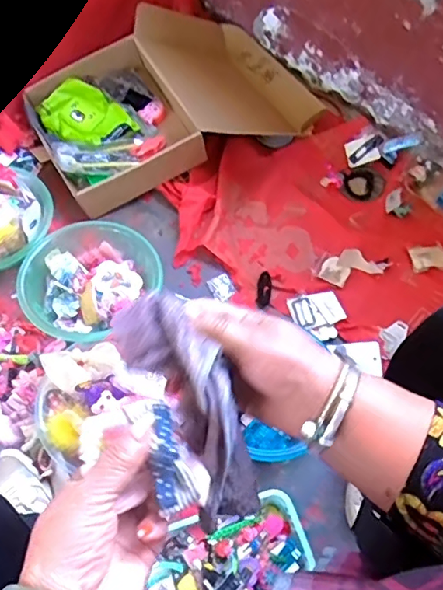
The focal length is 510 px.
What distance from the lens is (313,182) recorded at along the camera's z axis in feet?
3.588

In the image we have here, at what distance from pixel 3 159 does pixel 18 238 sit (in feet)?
0.967

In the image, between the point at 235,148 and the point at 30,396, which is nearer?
the point at 30,396

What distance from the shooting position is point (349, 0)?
3.516 feet

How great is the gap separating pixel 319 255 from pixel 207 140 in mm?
315

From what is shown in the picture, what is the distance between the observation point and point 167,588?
2.183ft

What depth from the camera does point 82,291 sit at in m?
0.896

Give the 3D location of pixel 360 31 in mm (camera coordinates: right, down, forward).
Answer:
(288, -546, 1096)

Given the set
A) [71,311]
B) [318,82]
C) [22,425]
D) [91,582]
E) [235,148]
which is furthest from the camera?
[318,82]

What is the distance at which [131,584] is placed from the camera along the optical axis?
0.943ft

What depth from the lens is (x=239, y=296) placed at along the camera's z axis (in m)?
0.949

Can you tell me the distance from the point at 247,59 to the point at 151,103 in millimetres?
328

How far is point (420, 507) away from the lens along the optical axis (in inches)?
11.91

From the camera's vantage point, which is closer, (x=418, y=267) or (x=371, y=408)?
(x=371, y=408)

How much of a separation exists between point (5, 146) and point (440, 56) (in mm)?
890

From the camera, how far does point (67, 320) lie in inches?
34.53

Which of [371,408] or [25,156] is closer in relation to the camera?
[371,408]

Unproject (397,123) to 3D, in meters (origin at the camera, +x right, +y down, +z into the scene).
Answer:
(0.387, -0.377, 1.153)

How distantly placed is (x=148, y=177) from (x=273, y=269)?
0.314 metres

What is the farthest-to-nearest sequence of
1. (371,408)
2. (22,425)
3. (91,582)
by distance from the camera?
1. (22,425)
2. (371,408)
3. (91,582)

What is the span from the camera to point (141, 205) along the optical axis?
41.68 inches

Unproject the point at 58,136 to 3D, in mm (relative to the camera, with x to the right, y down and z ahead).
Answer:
(-346, -336, 1100)

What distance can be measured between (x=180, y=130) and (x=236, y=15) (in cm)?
40.0
